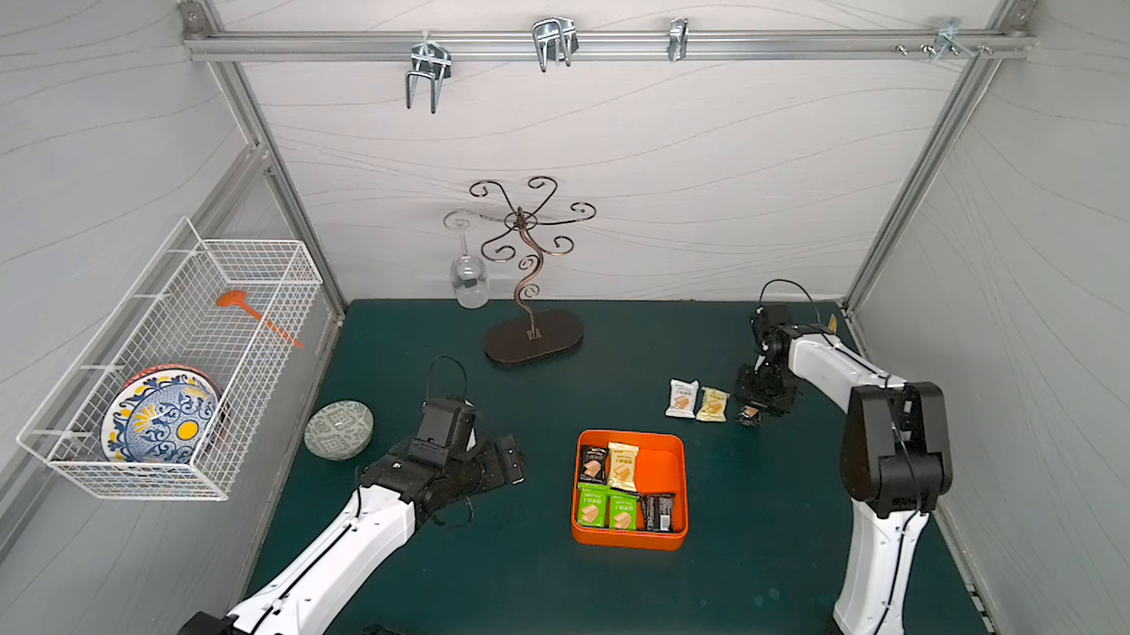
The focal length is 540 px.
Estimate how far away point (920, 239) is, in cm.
104.8
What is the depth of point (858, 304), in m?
1.25
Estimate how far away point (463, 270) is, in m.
0.95
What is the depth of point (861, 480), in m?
0.58
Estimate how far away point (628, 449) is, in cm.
98.7
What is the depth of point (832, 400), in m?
0.68
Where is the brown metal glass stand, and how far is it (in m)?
(555, 335), 1.162 m
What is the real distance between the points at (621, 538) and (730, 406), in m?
0.35
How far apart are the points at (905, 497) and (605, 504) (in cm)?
45.7
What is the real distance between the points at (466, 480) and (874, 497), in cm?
47.8
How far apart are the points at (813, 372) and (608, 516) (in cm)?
39.6
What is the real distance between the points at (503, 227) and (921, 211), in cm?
80.3
